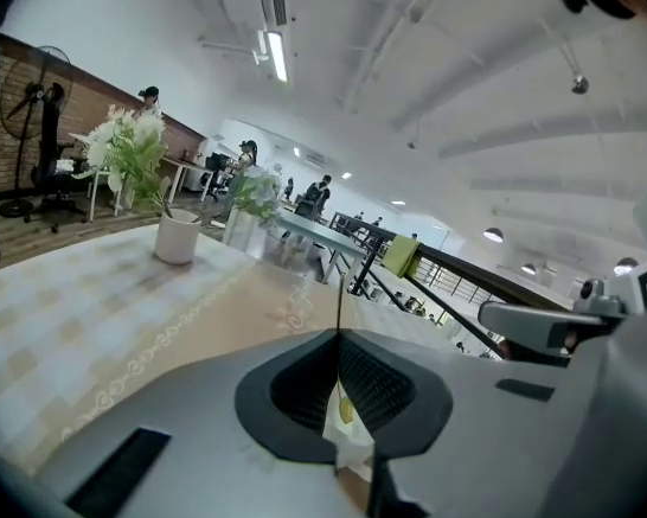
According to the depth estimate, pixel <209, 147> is 2.44 m from the camera.
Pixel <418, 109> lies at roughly 1.73 m from the camera.
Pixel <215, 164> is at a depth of 2.56 m.
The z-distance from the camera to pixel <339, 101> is 2.25 m.
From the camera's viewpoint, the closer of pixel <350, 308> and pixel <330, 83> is pixel <350, 308>.
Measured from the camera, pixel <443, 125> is 1.80 m away.
